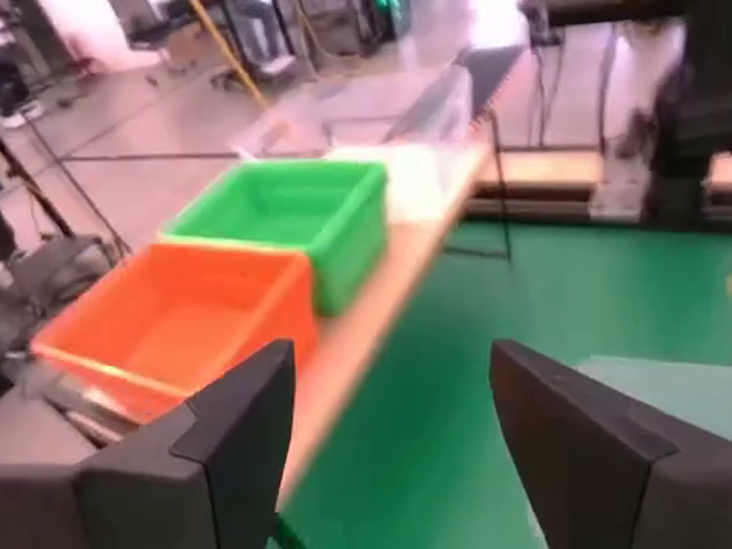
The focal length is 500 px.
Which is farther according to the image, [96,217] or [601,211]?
[96,217]

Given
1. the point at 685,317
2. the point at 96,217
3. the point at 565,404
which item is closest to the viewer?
the point at 565,404

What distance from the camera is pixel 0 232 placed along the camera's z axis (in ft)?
8.832

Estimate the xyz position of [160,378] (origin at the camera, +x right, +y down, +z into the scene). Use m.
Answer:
(-0.144, 0.073, 0.340)

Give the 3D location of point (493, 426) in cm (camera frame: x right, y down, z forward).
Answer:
(11.0, 13.1, 42.7)

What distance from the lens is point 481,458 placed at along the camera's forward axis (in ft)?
1.337

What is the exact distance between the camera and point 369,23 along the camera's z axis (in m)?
4.129

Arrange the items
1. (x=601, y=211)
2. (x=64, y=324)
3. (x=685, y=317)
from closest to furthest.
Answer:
(x=64, y=324)
(x=685, y=317)
(x=601, y=211)

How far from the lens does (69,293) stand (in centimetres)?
248.3

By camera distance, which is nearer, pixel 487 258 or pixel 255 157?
pixel 255 157

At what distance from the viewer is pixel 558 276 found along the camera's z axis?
0.542 m

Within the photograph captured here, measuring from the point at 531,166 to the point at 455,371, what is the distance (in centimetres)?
35.4

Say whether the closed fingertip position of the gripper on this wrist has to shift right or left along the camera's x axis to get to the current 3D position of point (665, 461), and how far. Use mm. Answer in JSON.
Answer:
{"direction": "right", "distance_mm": 28}

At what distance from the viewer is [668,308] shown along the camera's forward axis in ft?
1.544

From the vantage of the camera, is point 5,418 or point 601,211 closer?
point 601,211

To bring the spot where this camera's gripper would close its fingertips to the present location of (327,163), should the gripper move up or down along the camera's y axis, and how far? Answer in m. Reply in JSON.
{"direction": "up", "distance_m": 0.107}

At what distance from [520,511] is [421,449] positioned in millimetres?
94

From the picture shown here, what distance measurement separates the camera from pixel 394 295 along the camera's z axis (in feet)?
1.183

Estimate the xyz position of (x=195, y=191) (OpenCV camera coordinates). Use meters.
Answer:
(-1.093, -0.532, 3.137)

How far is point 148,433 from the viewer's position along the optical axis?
6.5 cm

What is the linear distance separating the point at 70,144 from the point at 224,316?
5242mm

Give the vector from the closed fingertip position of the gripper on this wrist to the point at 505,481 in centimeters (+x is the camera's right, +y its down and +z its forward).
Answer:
(10.3, 14.2, 27.8)

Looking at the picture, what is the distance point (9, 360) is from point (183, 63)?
4204mm

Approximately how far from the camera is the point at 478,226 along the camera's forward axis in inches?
25.36

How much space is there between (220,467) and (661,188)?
593 millimetres

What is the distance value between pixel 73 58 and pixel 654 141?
256.50 inches

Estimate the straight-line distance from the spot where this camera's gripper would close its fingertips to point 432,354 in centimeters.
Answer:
40.8
